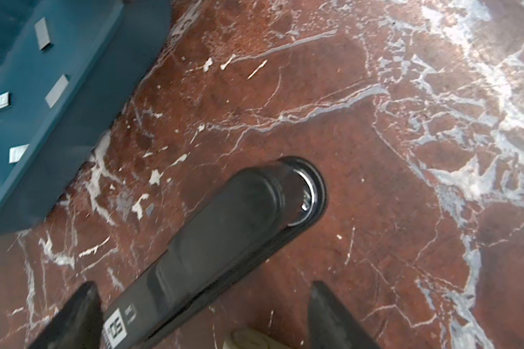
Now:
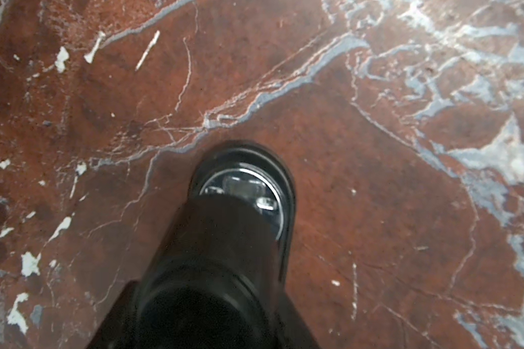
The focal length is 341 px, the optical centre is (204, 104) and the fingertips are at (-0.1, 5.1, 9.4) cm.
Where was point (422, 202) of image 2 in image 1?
[406, 197]
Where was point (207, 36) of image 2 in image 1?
[293, 68]
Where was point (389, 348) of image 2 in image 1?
[366, 291]
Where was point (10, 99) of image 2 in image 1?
[173, 80]
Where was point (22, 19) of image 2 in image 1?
[192, 39]
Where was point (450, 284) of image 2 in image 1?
[416, 257]
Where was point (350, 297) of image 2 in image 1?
[346, 248]
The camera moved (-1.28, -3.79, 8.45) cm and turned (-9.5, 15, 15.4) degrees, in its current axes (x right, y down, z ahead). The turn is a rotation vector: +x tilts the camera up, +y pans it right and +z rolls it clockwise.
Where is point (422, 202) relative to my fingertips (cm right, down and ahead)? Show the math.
Match in image 1: (406, 197)
Lens distortion: small
With the camera's turn undone = (406, 197) rotated by (9.5, -15, -15.4) degrees = (305, 94)
Parallax in x = 305 − 422 = -117 px
Pixels from centre = 305 − 204 = 101 px
Depth = (focal length × move right − pixels from centre × move ahead) / parallax = (341 × (-1.28) − 101 × 8.45) / (-117) = (-436.48 − 853.45) / (-117) = -1289.93 / (-117) = 11.0 cm
Right of the camera ≈ 7.0 cm
Down from the camera ≈ 2.9 cm
Offset = (right, down, depth) − fingertips = (7.0, 2.9, 11.0) − (-0.1, 5.1, 9.4) = (7.1, -2.2, 1.6) cm
Between the fingers? no
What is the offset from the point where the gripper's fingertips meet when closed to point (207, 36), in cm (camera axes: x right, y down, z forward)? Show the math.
Match in image 1: (293, 68)
Lens distortion: small
With the camera's turn undone = (293, 68) rotated by (9.5, -15, -15.4) degrees = (184, 1)
Parallax in y = 1 − 36 = -35 px
Pixels from centre = 1 − 104 = -103 px
Depth = (focal length × move down − pixels from centre × move ahead) / parallax = (341 × (-3.79) − (-103) × 8.45) / (-35) = (-1292.39 − (-870.35)) / (-35) = -422.04 / (-35) = 12.1 cm
Right of the camera ≈ 0.1 cm
Down from the camera ≈ -2.2 cm
Offset = (right, down, depth) − fingertips = (0.1, -2.2, 12.1) − (-0.1, 5.1, 9.4) = (0.2, -7.3, 2.7) cm
Between the fingers? no
